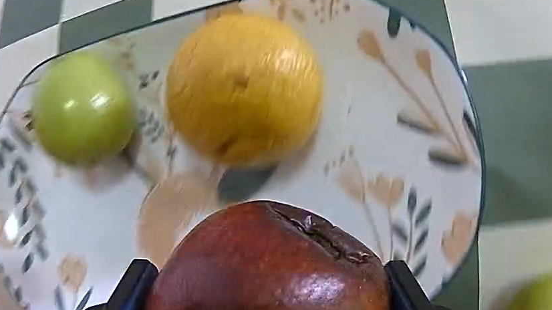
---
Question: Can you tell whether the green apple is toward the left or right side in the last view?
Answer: Left

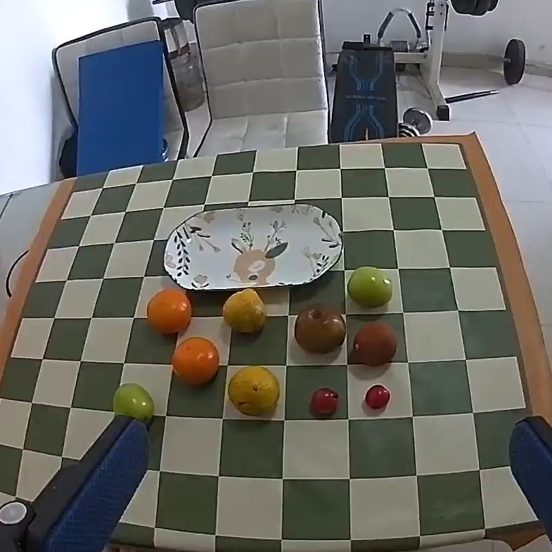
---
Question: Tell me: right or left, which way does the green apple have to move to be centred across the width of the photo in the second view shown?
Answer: Left

